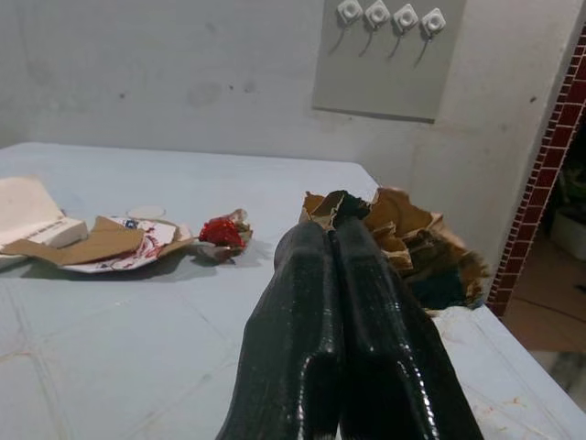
d(point (536, 422), the crumpled brown paper wad at pixel (417, 240)): 20.6 cm
shallower of the crumpled brown paper wad at pixel (417, 240) and point (383, 45): the crumpled brown paper wad at pixel (417, 240)
point-to-point distance point (192, 87)–point (484, 178): 73.7 cm
